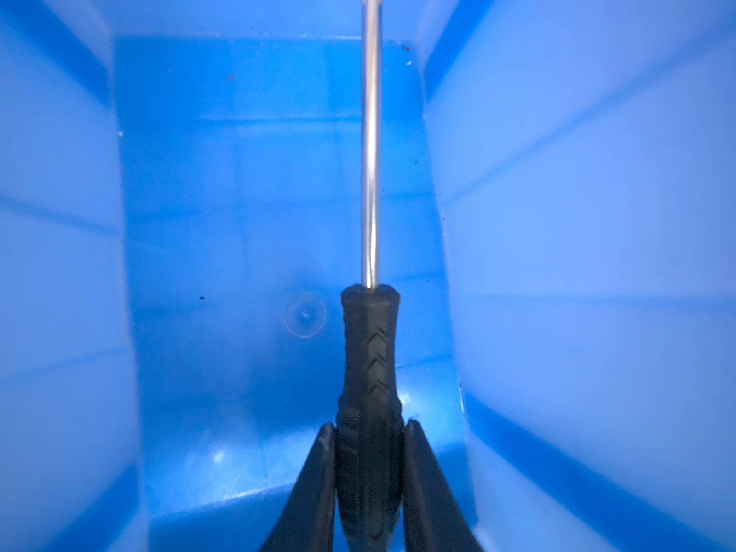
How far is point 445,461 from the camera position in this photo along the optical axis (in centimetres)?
13.6

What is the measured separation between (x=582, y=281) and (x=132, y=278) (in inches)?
5.66

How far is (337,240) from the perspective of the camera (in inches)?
5.22

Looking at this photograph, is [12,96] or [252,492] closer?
[12,96]

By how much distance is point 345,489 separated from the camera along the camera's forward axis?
8.3 centimetres

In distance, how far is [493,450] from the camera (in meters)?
0.117

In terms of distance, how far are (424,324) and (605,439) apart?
0.075m

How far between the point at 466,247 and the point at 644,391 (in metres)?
0.070

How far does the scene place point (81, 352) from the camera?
0.090 metres

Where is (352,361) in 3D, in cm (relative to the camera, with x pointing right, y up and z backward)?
(-0.4, -2.1, -8.2)

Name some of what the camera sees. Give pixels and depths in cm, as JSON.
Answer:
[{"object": "bin", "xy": [610, 239], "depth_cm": 6.4}, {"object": "screwdriver", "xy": [368, 344], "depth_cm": 7.9}]

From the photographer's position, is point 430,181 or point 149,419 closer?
point 149,419

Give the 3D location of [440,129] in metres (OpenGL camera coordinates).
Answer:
(0.031, 0.058, -0.129)

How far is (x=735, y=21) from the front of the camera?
4.1 cm

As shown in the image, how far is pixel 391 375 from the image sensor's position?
82 millimetres

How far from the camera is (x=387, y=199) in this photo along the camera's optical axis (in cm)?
13.7

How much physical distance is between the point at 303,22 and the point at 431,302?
122 mm

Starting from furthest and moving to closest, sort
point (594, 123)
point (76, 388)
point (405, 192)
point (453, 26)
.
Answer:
1. point (405, 192)
2. point (453, 26)
3. point (76, 388)
4. point (594, 123)
